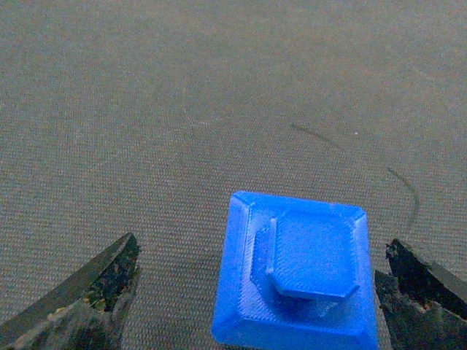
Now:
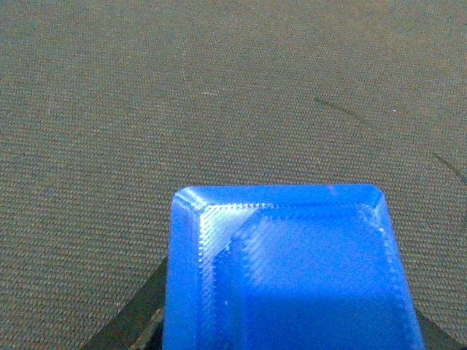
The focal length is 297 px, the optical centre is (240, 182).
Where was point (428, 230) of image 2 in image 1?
[381, 229]
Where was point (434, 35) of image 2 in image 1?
[391, 69]
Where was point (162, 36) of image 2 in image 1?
[165, 76]
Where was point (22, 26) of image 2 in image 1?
[51, 71]
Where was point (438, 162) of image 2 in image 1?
[391, 174]
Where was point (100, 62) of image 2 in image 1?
[115, 99]
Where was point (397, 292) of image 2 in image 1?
moved
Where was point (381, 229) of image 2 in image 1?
moved
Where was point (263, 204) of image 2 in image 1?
moved
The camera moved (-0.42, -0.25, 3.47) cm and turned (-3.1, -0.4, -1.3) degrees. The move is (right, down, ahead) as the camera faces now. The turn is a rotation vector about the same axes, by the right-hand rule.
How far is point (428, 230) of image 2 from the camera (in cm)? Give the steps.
Match in image 1: (381, 229)
Lens distortion: small
Without the rotation = (381, 229) rotated by (3.1, 0.4, 1.3) degrees = (382, 216)
Parallax in x = 382 - 428 = -46 px
Pixels from centre = 382 - 240 = 142 px
Depth = (focal length * move right - pixels from centre * move ahead) / parallax = (297 * (-0.42) - 142 * 3.47) / (-46) = (-124.74 - 492.74) / (-46) = -617.48 / (-46) = 13.4 cm
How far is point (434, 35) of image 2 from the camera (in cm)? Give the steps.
Match in image 1: (391, 69)
Lens distortion: small
Without the rotation = (391, 69) rotated by (3.1, 0.4, 1.3) degrees = (400, 53)
Parallax in x = 400 - 434 = -34 px
Pixels from centre = 400 - 240 = 160 px
Depth = (focal length * move right - pixels from centre * move ahead) / parallax = (297 * (-0.42) - 160 * 3.47) / (-34) = (-124.74 - 555.2) / (-34) = -679.94 / (-34) = 20.0 cm
